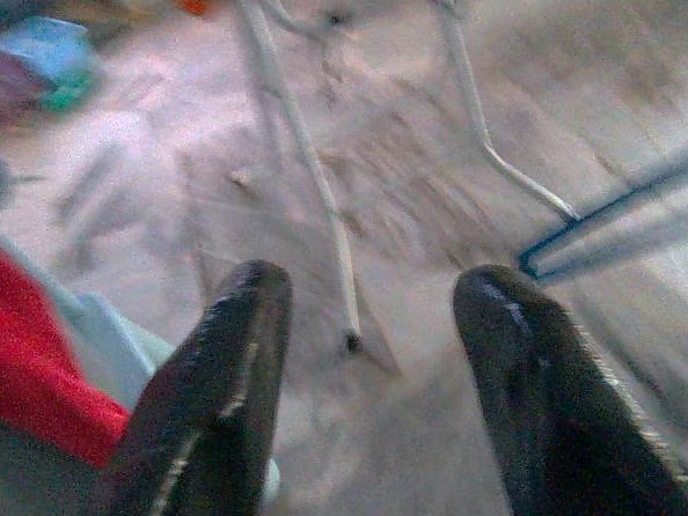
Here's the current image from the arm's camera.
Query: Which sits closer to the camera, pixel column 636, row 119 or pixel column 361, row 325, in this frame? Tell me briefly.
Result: That would be pixel column 361, row 325.
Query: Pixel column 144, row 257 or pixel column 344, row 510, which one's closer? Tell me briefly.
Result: Pixel column 344, row 510 is nearer.
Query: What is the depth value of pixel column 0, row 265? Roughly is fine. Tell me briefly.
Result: About 33 centimeters from the camera.
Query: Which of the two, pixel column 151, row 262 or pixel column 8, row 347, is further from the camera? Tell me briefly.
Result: Pixel column 151, row 262 is further away.
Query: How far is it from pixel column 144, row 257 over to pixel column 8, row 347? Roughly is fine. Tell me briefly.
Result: I get 82 centimeters.
